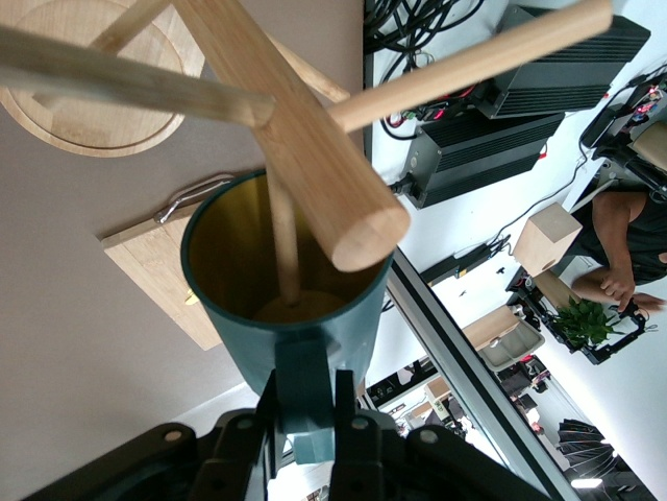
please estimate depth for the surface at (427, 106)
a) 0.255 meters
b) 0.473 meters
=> b
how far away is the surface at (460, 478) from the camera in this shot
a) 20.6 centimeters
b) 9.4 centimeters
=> b
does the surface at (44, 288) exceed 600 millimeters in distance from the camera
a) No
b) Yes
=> a
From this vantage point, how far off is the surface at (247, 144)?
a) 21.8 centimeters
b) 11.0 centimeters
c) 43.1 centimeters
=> c
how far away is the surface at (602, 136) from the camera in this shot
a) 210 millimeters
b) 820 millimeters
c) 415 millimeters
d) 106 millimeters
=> b
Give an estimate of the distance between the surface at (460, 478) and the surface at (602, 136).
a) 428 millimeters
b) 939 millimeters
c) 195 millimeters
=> b
